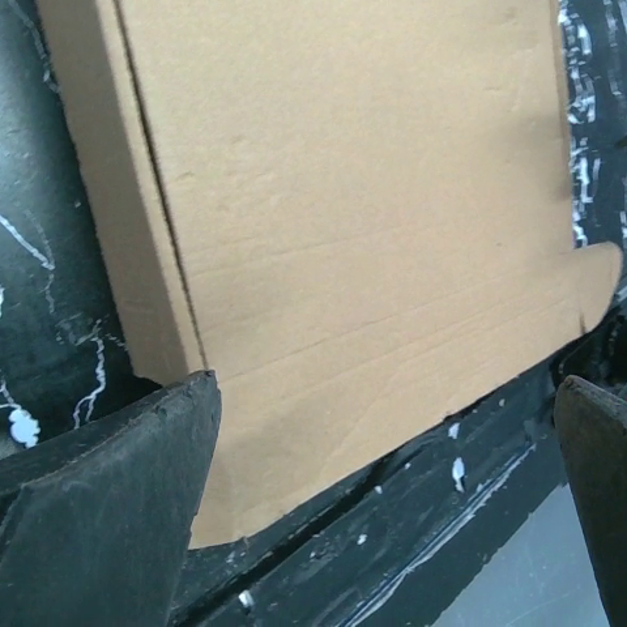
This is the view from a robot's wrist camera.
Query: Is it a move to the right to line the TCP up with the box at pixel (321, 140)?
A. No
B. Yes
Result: A
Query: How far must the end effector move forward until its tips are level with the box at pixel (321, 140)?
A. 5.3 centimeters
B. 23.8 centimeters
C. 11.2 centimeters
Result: C
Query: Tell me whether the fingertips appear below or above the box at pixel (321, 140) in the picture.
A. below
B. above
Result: A
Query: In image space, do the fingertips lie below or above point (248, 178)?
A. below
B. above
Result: A
